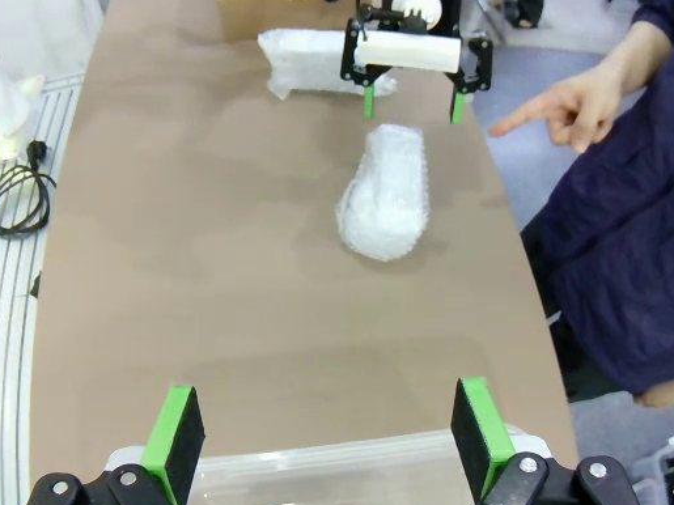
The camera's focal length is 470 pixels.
Input: Please report the distance between the lens and the bin at pixel x=334, y=479. I need it in meters. Format: JSON
Output: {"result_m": 0.430}
Input: Quick one: depth of point x=193, y=90 in meters? Format: JSON
Output: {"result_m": 0.660}
Input: Say whether point x=236, y=342 is located less than 0.9 m from the camera that shot this. Format: JSON
Output: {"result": true}
Input: Is point x=347, y=178 located more distant from the camera compared to point x=60, y=66? Format: JSON
Output: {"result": false}
Input: Checking: how far is point x=160, y=45 from my camera right now in meters? Format: JSON
Output: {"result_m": 0.715}
Input: Depth estimate for point x=12, y=377, please. I need it in meters. Format: JSON
Output: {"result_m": 0.579}
Input: What's the camera depth reading for point x=562, y=312 in meters? Format: JSON
Output: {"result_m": 0.659}
Input: How far does the bin at pixel x=334, y=479 sit from point x=160, y=45 in meters? Format: JSON
Output: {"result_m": 0.703}
